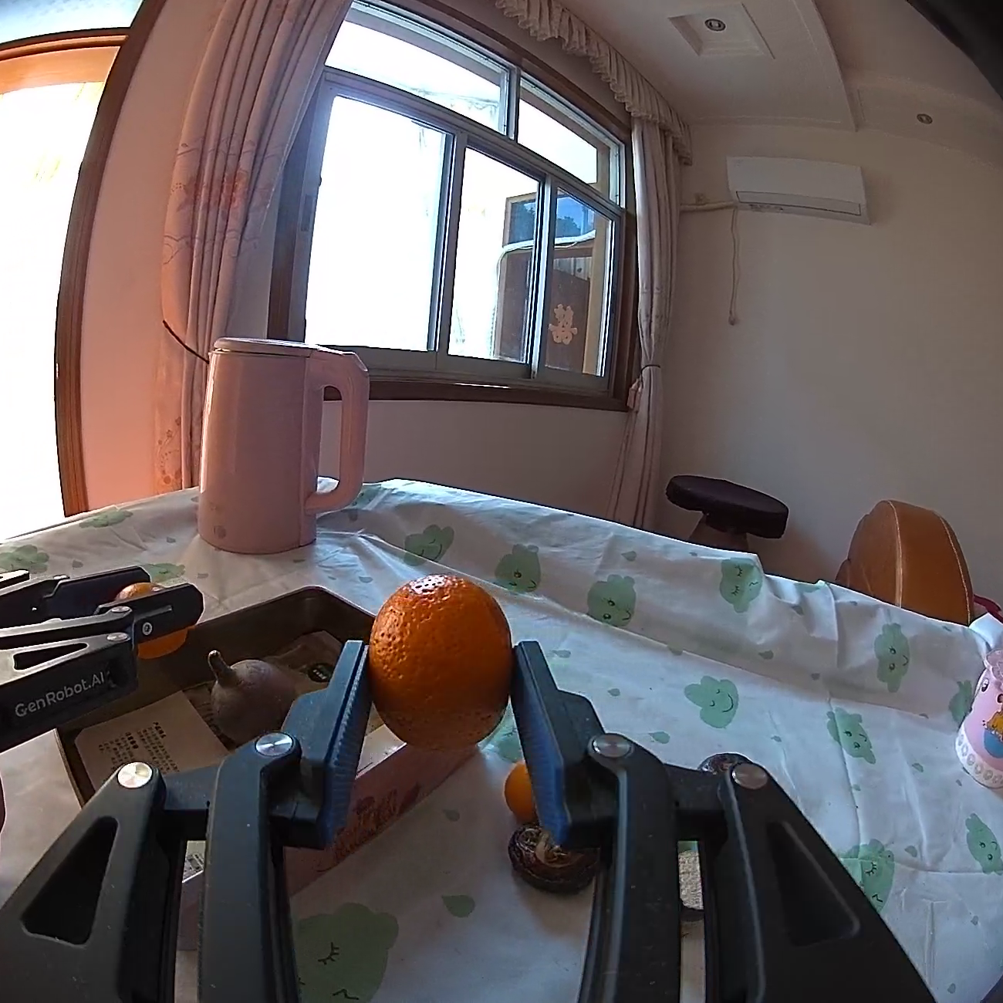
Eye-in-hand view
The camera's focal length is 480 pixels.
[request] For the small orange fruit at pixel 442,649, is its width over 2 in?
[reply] no
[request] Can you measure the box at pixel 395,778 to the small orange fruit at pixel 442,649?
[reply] 4.4 in
